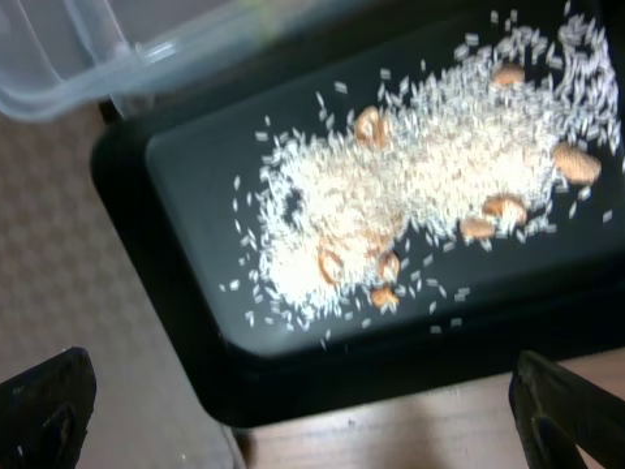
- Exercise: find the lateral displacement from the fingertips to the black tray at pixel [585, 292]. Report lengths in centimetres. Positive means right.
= 16.4
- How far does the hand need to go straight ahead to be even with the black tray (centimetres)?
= 13.3
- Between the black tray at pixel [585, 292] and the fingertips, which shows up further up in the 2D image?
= the black tray at pixel [585, 292]
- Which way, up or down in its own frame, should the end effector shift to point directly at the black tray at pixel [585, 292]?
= down
